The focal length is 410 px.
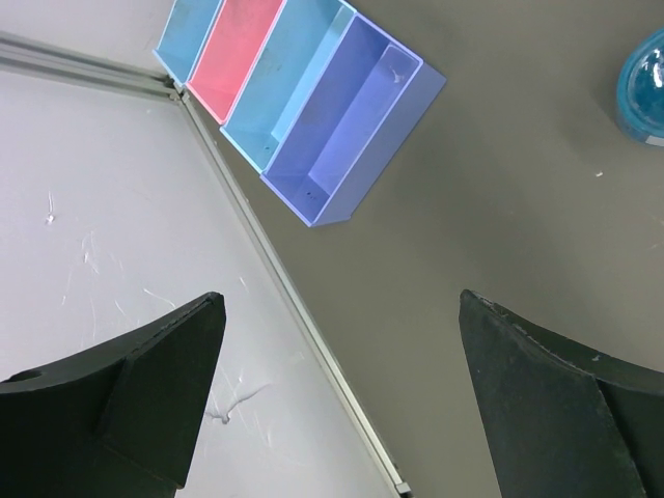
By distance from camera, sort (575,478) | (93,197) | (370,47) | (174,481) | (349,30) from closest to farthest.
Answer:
(575,478), (174,481), (349,30), (370,47), (93,197)

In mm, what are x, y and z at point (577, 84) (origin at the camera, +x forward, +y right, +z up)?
(306, 183, 126)

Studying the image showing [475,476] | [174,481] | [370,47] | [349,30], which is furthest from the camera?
[475,476]

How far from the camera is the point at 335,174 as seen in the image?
1.421 feet

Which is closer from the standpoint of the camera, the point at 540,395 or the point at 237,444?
the point at 540,395

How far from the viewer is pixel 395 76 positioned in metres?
0.383

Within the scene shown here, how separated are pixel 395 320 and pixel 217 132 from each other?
0.336 m

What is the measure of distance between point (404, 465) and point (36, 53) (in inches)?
24.78

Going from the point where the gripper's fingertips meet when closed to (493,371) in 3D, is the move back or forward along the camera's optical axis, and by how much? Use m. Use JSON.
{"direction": "back", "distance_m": 0.034}

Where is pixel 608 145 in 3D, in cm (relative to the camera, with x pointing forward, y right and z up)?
(30.0, 20.3, 7.8)

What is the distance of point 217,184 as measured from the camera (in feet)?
1.944

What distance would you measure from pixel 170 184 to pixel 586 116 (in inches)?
18.48

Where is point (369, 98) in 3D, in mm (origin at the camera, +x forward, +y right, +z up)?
(400, 32, 150)

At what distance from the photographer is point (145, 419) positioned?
0.092 metres

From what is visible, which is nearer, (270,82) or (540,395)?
(540,395)

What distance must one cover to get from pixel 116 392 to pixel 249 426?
38.7 centimetres

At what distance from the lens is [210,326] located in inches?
5.31

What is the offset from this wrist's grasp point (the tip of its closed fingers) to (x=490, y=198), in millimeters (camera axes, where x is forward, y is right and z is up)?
(203, 132, 64)

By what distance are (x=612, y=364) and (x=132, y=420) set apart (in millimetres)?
101

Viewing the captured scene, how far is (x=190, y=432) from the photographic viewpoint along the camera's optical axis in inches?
4.64

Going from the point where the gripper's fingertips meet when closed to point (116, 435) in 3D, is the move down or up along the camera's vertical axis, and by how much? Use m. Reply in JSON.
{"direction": "down", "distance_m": 0.018}

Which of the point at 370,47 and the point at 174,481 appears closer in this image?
the point at 174,481

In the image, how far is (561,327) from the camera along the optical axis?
33.4 cm

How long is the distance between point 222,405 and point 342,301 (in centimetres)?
16.7

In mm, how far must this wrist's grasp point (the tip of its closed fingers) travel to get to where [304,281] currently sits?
333

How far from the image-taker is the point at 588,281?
1.045 ft

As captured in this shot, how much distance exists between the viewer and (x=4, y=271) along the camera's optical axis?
349mm
